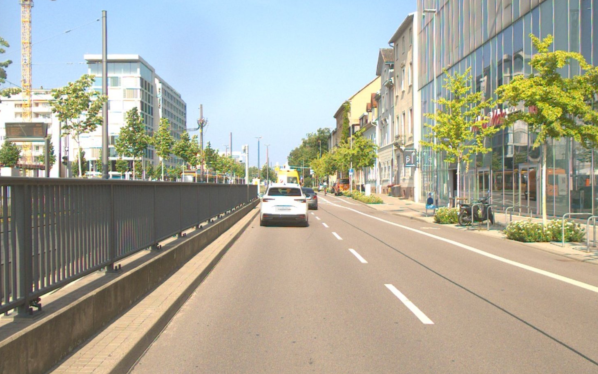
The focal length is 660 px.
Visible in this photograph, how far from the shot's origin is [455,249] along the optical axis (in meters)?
16.7

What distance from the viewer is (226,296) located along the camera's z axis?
901cm

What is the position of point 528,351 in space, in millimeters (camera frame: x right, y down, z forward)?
(2162, 1473, 6197)

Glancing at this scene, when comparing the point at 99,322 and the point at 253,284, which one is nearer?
the point at 99,322

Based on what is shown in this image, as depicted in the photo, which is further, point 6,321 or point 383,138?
point 383,138

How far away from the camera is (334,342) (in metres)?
6.45

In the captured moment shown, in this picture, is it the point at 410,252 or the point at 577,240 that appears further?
the point at 577,240

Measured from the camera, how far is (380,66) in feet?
249

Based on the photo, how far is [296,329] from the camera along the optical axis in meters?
7.03

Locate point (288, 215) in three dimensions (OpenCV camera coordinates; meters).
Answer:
(-0.40, 0.99, 23.85)

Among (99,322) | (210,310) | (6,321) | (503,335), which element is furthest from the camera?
(210,310)

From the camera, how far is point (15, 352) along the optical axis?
4233mm

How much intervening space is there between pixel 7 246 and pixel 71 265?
1.41m

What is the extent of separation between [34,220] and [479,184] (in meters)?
36.2

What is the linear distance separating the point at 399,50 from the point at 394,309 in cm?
5821

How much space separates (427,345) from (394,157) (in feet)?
201

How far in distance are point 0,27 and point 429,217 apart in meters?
21.0

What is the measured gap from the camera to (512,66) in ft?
108

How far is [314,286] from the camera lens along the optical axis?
10019 millimetres

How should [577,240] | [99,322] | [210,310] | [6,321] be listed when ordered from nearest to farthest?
[6,321] → [99,322] → [210,310] → [577,240]

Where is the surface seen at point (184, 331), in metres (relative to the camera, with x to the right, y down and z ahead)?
(-1.20, 1.45, 6.96)

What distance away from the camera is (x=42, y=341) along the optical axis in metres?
4.67

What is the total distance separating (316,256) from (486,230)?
10988 millimetres
